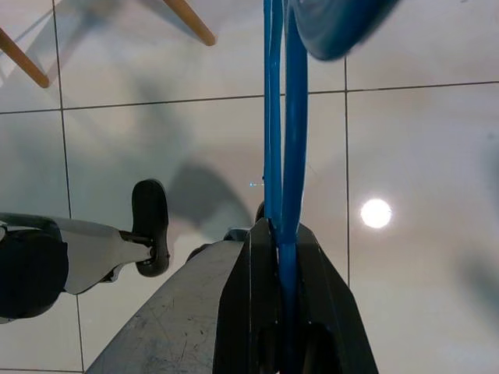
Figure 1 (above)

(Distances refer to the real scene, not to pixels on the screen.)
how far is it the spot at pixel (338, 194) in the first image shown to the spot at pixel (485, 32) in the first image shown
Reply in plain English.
The straight-line distance between the spot at pixel (338, 194) in the first image shown and the spot at pixel (485, 32) in the first image shown is 368 mm.
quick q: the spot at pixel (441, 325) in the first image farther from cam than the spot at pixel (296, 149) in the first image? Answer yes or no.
Yes.
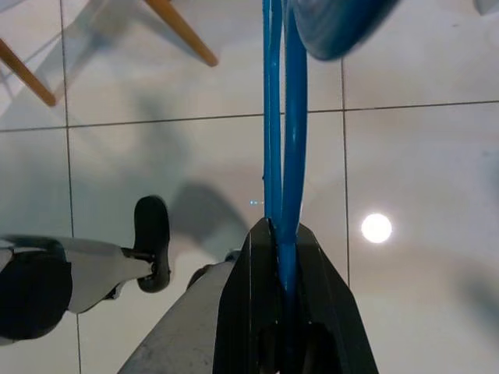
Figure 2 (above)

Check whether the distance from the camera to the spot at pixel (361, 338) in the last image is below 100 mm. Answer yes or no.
Yes.
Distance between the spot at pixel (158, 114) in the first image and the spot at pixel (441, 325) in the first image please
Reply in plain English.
Going straight from the spot at pixel (158, 114) in the first image to the spot at pixel (441, 325) in the first image covers 665 mm.
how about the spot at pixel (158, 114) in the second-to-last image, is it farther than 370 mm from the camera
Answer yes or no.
Yes.
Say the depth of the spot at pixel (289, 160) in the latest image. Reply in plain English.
From the lens, the spot at pixel (289, 160) in the latest image is about 68 mm away.
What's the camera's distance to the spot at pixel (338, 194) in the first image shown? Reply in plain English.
The z-distance from the camera to the spot at pixel (338, 194) in the first image shown is 579 mm.
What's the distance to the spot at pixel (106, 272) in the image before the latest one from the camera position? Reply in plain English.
Seen from the camera, the spot at pixel (106, 272) in the image before the latest one lies at a depth of 443 mm.
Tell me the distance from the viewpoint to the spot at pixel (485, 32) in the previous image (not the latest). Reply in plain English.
The depth of the spot at pixel (485, 32) in the previous image (not the latest) is 529 mm.
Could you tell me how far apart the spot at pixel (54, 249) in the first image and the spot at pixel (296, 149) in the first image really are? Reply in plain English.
A straight line from the spot at pixel (54, 249) in the first image to the spot at pixel (296, 149) in the first image would be 349 mm long.
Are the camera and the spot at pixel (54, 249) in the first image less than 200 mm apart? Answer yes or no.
No.
